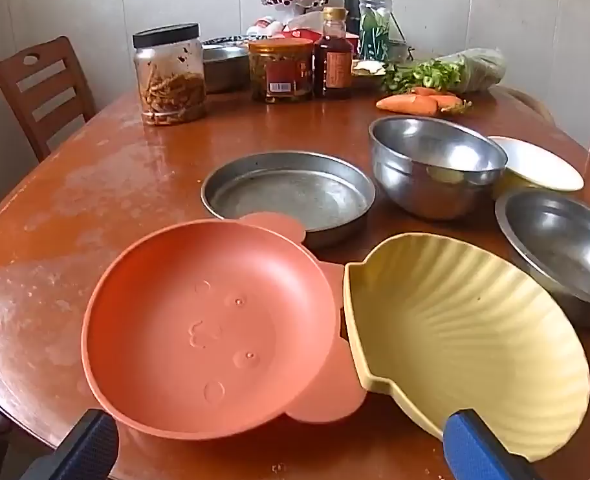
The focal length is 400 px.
Question: How much further from the lens than the point at (74, 362) is the brown wooden table at (81, 209)? Report lengths in millimetres. Format: JSON
Answer: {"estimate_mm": 142}

Question: farther from camera: the white-and-yellow bowl at (537, 164) or the orange bear-shaped plate at (211, 326)? Format: JSON
Answer: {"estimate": "white-and-yellow bowl"}

Question: Depth check: is the wide steel bowl at (579, 254) in front of the yellow shell-shaped plate at (469, 339) from the camera's point of view? Format: JSON
Answer: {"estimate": false}

Question: What's the camera depth reading for the flat metal pan at (288, 193)? Report lengths in millimetres. Format: JSON
Answer: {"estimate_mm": 346}

Question: Is the point at (270, 308) nearer than 600 millimetres to the camera or not? Format: JSON
Answer: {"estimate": true}

Question: Find the depth of the point at (369, 312). Report lengths in millimetres. Format: JSON
Answer: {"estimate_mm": 205}

Question: Determine whether the point at (530, 27) or the point at (348, 250) is closer to the camera. Format: JSON
Answer: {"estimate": "point at (348, 250)"}

